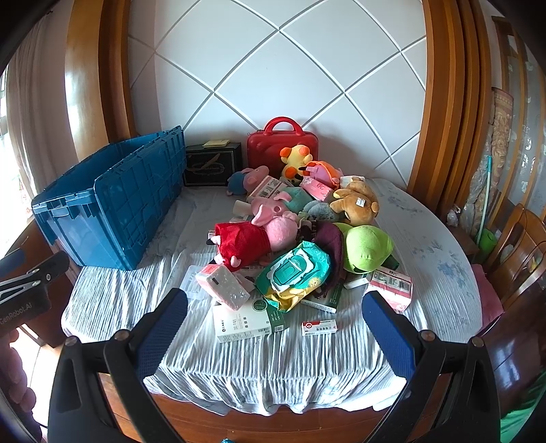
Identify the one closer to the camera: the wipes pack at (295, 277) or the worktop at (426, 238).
The wipes pack.
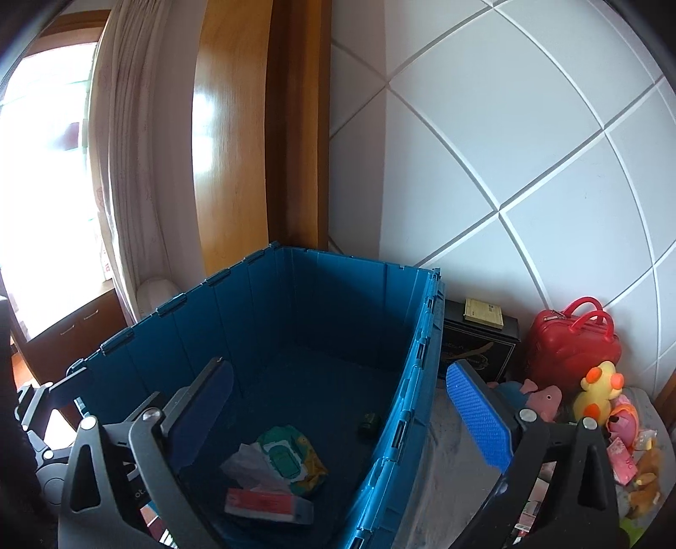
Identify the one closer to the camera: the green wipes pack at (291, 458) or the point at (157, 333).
The point at (157, 333).
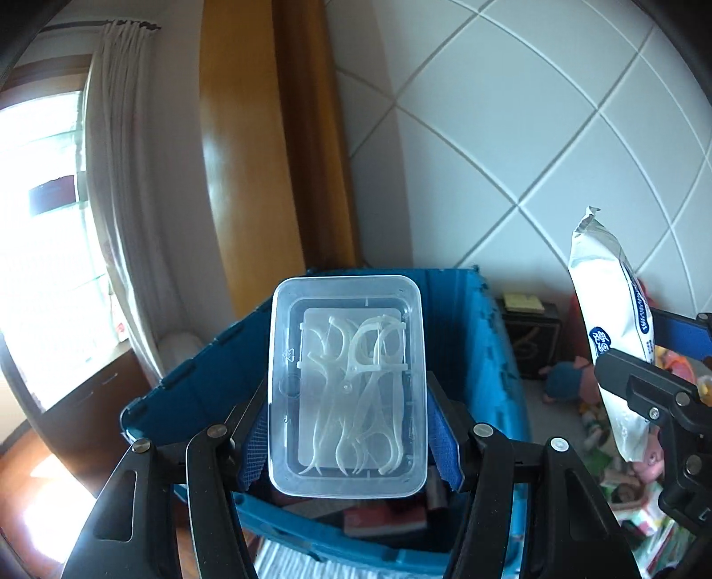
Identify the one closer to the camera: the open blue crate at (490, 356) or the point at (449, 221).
The open blue crate at (490, 356).
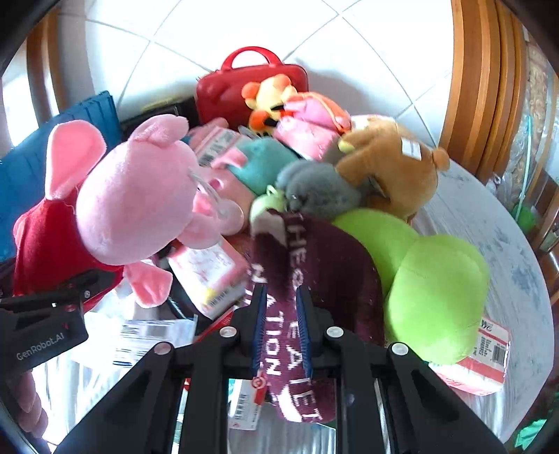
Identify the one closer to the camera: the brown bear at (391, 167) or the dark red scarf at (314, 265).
The dark red scarf.
